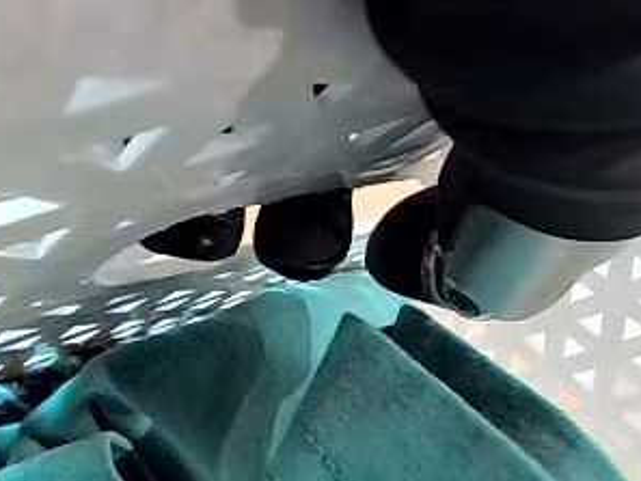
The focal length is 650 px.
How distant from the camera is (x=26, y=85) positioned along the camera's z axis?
0.170 ft

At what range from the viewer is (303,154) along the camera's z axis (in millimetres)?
93

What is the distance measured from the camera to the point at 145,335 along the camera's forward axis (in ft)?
0.585

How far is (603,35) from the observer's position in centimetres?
5.0

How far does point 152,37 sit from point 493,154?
0.038 meters

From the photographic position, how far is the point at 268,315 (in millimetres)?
173

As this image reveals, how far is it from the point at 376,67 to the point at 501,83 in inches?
0.85

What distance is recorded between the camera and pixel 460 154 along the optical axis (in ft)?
0.270

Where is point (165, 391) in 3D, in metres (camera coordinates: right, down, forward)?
(-0.037, 0.036, 0.156)

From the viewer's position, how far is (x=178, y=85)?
61 mm

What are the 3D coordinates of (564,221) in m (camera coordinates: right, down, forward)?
(0.028, -0.002, 0.078)

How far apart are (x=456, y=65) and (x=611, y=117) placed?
14mm

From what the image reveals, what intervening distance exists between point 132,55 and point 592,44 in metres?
0.037

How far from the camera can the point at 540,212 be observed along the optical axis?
78 mm

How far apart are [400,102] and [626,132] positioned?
0.114 feet

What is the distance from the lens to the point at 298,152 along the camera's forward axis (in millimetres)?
91

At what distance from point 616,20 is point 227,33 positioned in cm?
3.1

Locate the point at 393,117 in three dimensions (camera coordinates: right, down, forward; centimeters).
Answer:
(1.1, -1.8, 9.5)
